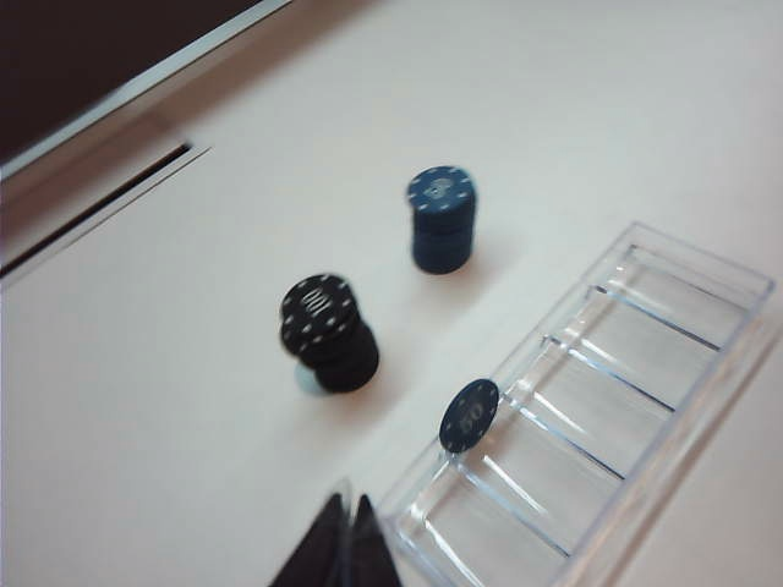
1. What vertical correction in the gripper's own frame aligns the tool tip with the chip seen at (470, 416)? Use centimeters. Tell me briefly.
It's 9.4 cm down.
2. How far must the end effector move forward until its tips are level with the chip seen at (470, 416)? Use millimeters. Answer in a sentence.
Along the tool axis, the chip seen at (470, 416) sits beyond the tool tip by 133 mm.
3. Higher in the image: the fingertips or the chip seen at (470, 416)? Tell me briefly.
The chip seen at (470, 416) is higher in the image.
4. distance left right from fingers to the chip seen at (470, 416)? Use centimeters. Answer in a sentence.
Compared with the fingertips, the chip seen at (470, 416) sits off to the side by 4.0 cm right.
